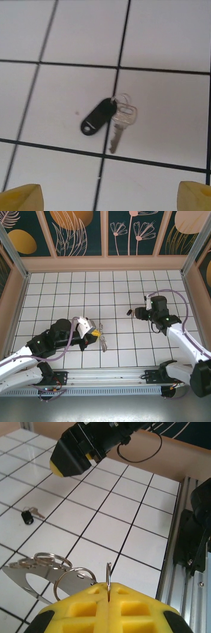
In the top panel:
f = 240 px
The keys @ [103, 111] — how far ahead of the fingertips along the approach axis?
Depth-wise, along the approach, the keys @ [103, 111] lies in front of the fingers by 15.6 cm.
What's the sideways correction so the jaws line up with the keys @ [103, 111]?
The horizontal offset in the image from the tool tip to the keys @ [103, 111] is 0.3 cm left.
